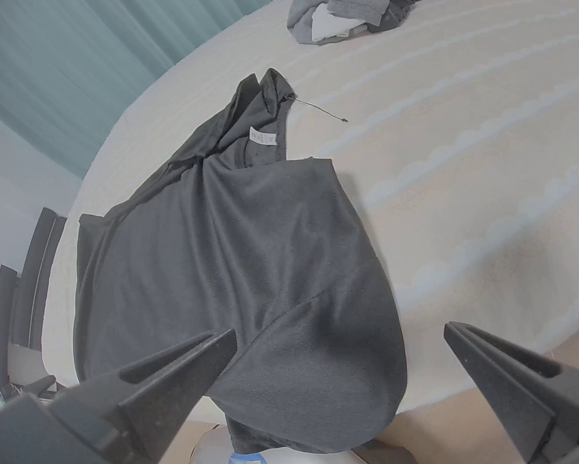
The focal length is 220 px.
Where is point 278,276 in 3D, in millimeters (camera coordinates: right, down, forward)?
(-9, 33, 169)

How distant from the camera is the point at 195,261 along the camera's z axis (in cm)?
23.0

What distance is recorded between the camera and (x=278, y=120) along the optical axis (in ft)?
0.843

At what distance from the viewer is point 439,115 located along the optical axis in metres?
0.157

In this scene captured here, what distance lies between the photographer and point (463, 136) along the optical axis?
139 mm

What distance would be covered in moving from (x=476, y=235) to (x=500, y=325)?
0.060m

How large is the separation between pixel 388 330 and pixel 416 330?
1.8 centimetres

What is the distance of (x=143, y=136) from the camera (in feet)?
1.849

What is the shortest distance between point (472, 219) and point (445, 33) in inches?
11.40

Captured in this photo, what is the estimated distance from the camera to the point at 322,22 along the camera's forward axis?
10.97 inches

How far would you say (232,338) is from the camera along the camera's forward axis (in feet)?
0.314

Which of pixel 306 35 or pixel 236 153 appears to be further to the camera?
pixel 306 35

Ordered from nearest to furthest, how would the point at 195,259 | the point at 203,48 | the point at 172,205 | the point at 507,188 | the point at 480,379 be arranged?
the point at 480,379, the point at 507,188, the point at 195,259, the point at 172,205, the point at 203,48

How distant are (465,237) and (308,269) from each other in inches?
4.31

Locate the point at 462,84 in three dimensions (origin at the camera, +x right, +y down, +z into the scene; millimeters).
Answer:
(168, -149, 155)

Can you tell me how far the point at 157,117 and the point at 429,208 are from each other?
72.5cm

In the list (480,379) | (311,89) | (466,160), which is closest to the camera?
(480,379)

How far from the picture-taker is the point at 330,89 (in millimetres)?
243

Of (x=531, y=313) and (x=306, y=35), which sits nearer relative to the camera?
(x=531, y=313)

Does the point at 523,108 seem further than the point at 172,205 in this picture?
No

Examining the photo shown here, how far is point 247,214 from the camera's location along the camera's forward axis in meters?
0.214

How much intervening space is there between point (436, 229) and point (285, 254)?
110 millimetres

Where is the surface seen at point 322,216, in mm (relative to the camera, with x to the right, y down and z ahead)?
(24, -11, 165)
